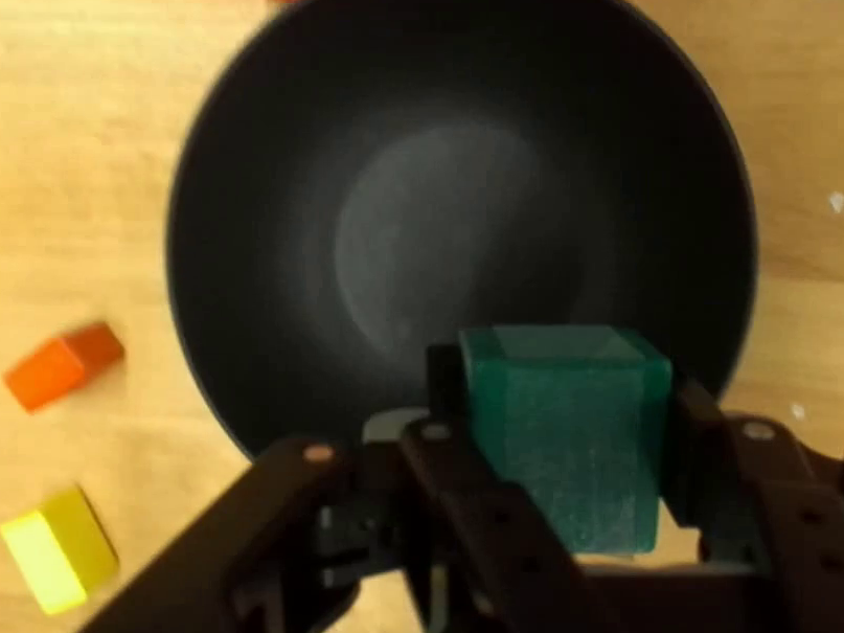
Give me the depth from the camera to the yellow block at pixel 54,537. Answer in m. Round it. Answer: 0.29 m
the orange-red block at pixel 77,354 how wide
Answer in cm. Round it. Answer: 2 cm
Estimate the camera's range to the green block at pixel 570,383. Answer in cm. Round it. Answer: 14 cm
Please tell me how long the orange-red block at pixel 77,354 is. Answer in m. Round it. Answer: 0.04 m
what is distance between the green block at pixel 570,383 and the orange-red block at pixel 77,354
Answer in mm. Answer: 199 mm
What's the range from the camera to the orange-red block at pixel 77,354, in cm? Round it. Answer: 27 cm
